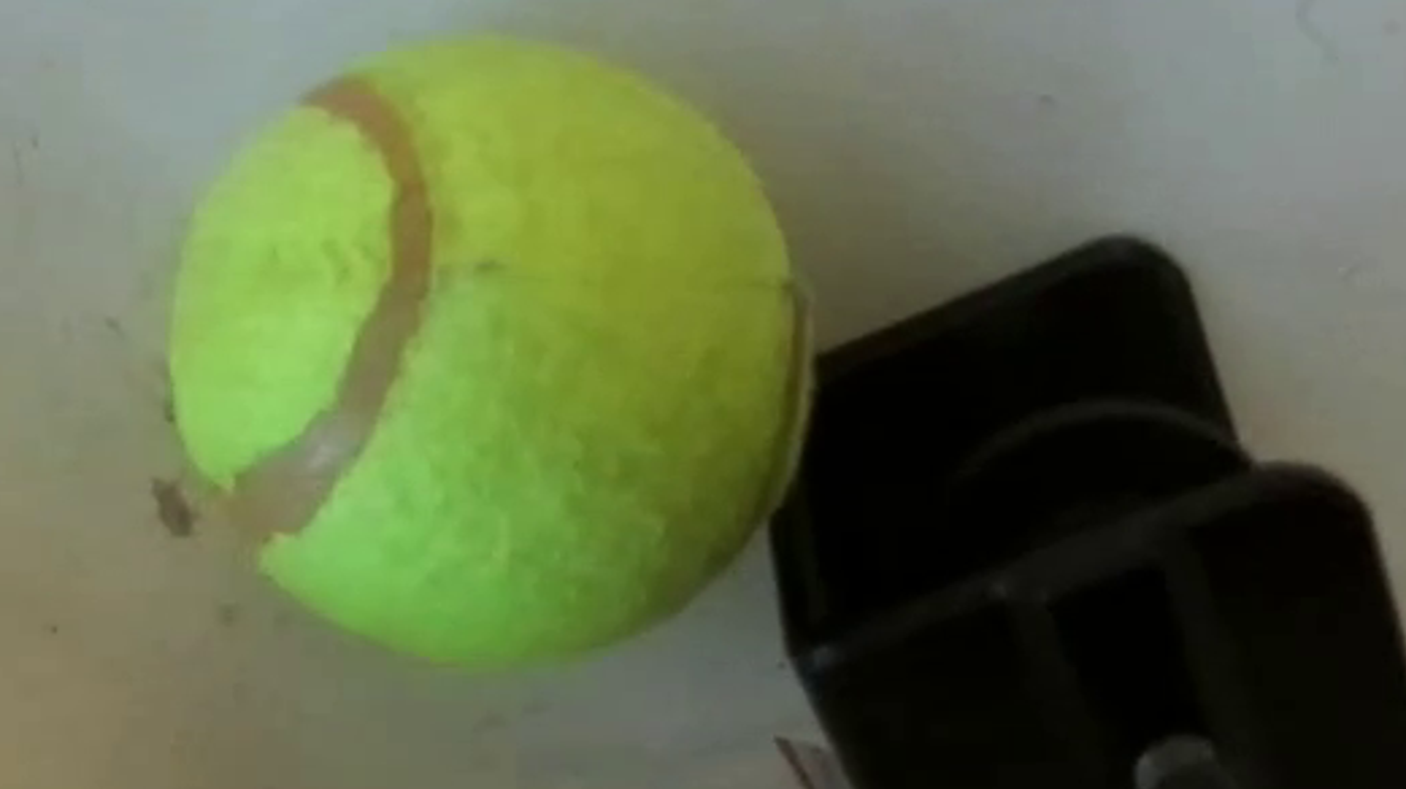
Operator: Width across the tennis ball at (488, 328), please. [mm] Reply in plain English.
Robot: The width across the tennis ball at (488, 328) works out to 58 millimeters.
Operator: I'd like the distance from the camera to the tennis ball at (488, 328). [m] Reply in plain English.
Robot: In camera coordinates, the tennis ball at (488, 328) has a depth of 0.170 meters.
